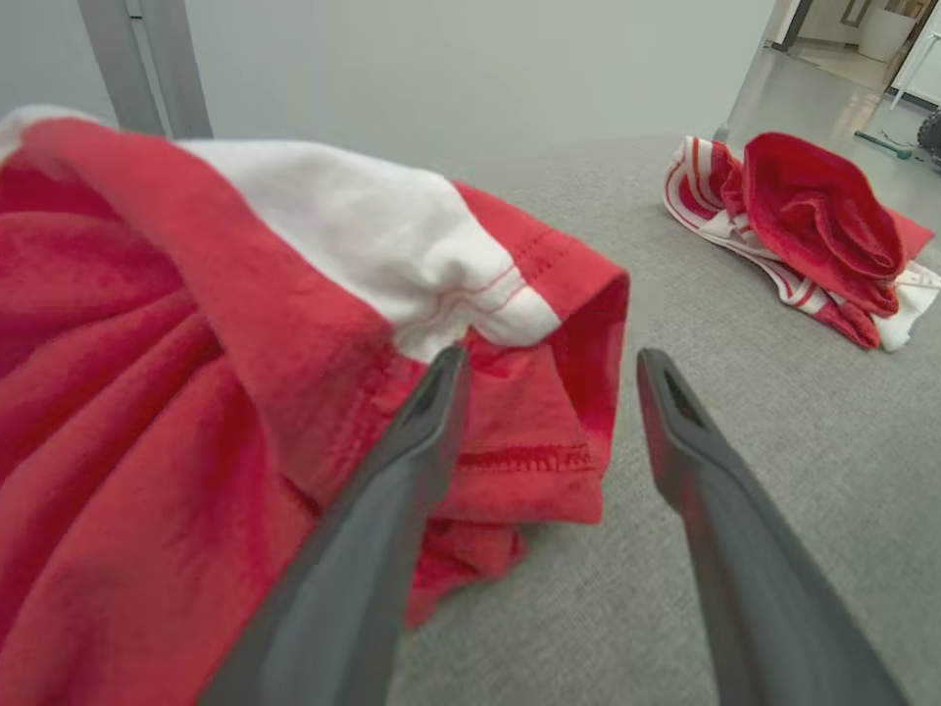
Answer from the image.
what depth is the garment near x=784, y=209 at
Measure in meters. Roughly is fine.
Maybe 0.28 meters.
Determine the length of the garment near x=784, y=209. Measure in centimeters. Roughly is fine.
19 centimeters end to end.
